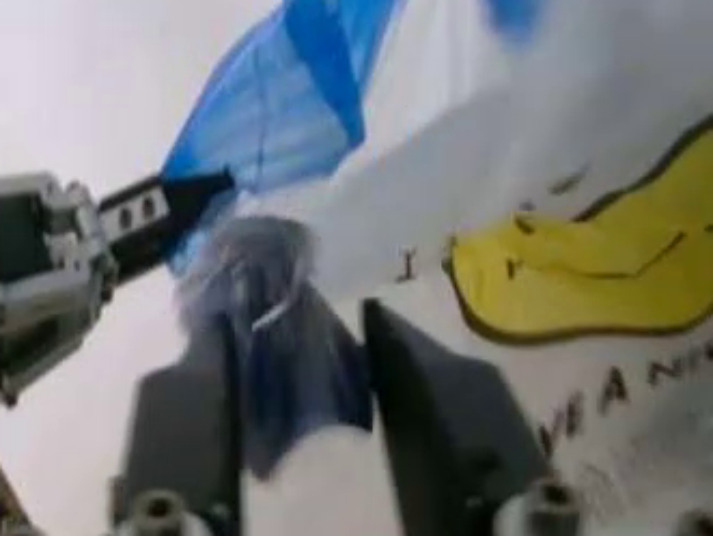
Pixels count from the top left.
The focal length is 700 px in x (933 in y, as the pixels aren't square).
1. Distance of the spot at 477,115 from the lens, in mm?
447
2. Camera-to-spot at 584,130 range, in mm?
420
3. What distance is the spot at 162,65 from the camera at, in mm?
538
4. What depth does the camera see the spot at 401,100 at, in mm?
466
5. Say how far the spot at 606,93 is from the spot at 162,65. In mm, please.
313
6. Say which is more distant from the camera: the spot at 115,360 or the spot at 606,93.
spot at 115,360
